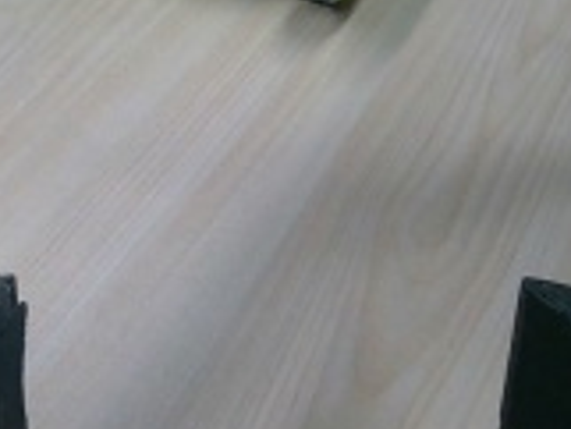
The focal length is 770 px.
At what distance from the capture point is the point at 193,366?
178mm

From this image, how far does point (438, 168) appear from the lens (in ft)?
0.78

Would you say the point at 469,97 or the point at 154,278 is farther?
the point at 469,97

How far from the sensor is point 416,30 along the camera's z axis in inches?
11.38

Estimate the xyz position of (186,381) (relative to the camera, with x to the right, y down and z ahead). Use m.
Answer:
(-0.023, 0.039, 0.175)

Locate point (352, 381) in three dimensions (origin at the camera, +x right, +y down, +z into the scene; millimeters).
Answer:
(15, 39, 182)

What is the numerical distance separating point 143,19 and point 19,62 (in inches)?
1.89

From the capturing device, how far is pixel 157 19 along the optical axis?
0.900 ft

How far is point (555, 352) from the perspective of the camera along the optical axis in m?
0.10

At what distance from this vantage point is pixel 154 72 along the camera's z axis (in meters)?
0.25

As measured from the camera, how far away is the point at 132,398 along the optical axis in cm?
17.0

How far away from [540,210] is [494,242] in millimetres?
21

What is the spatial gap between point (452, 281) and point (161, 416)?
0.09 meters

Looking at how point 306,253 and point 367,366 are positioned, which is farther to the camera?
point 306,253

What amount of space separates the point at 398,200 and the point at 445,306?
0.126 feet

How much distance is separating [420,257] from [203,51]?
0.349 feet

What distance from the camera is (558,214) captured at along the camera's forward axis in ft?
0.76

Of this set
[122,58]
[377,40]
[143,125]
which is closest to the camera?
[143,125]

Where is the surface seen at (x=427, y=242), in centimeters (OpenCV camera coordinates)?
(3.8, 0.8, 21.7)

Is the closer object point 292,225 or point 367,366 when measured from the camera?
point 367,366

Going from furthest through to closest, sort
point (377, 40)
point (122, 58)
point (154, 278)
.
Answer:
1. point (377, 40)
2. point (122, 58)
3. point (154, 278)

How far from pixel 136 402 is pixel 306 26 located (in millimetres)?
163

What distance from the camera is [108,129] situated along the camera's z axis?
0.759 feet
